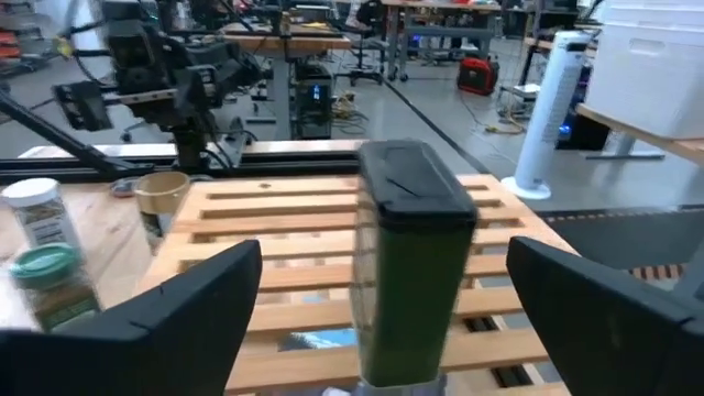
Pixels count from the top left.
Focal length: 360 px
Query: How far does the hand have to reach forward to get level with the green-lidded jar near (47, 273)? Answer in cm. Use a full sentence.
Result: Projected onto the approach axis, the distance from the fingertips to the green-lidded jar near (47, 273) comes to 14.3 centimeters.
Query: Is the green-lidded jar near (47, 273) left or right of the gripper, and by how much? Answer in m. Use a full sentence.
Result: Centering the tool tip on the green-lidded jar near (47, 273) calls for a sideways translation of 0.247 meters to the left.
